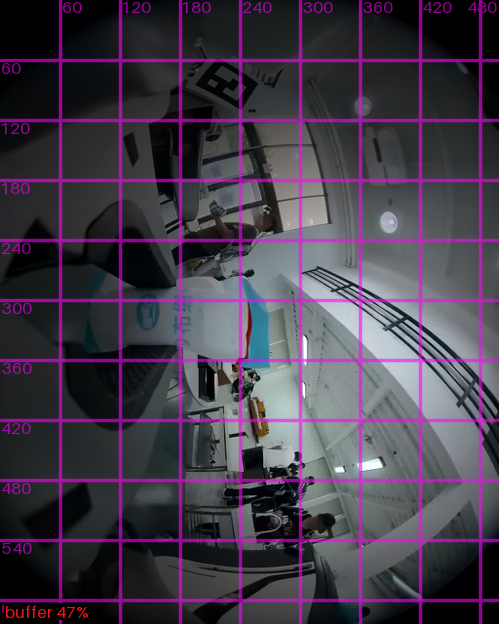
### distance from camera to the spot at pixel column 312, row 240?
About 4.36 metres.

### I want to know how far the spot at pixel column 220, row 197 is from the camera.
About 3.76 metres.

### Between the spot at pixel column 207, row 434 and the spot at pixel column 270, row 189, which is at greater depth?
The spot at pixel column 270, row 189.

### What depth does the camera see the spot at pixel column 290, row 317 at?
About 5.75 metres.

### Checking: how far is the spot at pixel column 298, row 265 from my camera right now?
About 4.74 metres.

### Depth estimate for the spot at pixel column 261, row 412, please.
About 6.30 metres.

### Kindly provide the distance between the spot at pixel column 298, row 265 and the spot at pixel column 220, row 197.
About 3.33 metres.

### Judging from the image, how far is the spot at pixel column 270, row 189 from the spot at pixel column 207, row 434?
About 5.93 metres.

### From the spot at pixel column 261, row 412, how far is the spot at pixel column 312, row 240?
About 7.53 metres.

